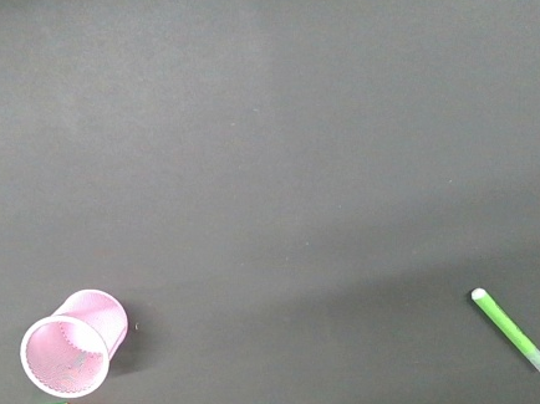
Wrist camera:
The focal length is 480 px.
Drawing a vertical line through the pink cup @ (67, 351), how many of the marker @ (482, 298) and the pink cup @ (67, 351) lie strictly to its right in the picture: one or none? one
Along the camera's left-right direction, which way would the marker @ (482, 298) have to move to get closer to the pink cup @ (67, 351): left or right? left
